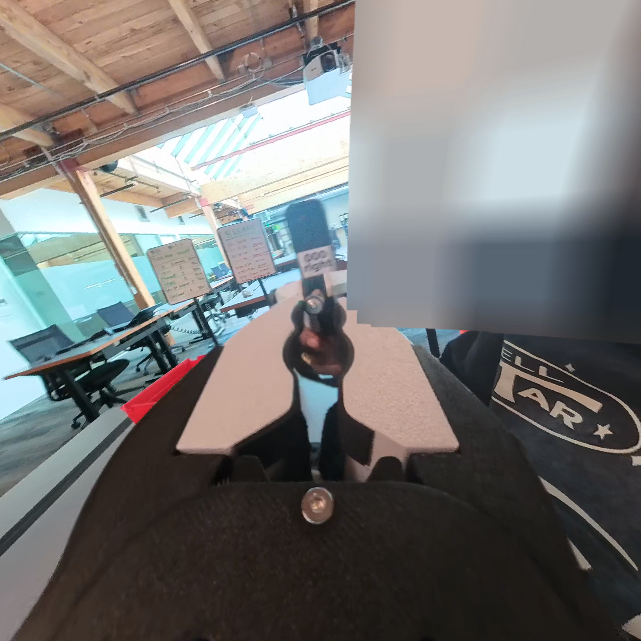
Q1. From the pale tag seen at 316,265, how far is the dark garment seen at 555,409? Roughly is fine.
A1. 25 centimeters

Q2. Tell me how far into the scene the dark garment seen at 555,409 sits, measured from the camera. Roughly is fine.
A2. 23 centimeters

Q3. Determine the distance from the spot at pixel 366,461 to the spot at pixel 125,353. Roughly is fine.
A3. 604 centimeters

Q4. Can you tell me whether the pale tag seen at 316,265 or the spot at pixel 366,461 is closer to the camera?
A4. The spot at pixel 366,461

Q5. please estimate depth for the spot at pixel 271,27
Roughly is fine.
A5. 262 centimeters

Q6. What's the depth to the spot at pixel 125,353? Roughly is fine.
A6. 491 centimeters

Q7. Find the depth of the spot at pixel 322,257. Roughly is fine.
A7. 30 centimeters

